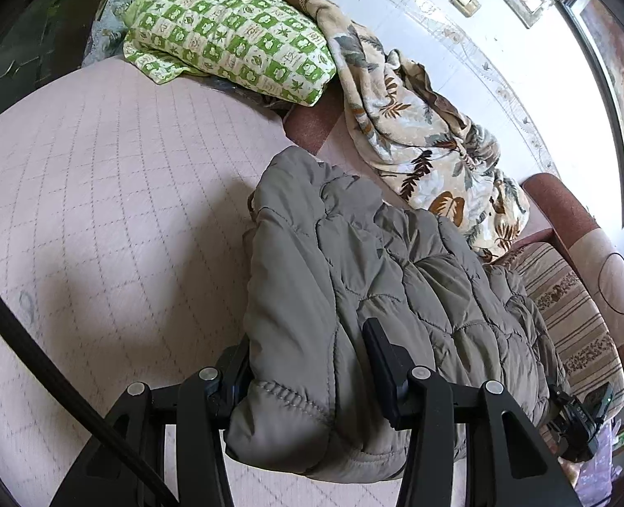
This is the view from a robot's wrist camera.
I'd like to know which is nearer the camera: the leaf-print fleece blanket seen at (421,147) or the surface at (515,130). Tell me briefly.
The leaf-print fleece blanket seen at (421,147), it seems.

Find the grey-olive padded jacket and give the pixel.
(358,271)

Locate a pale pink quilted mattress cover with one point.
(111,196)

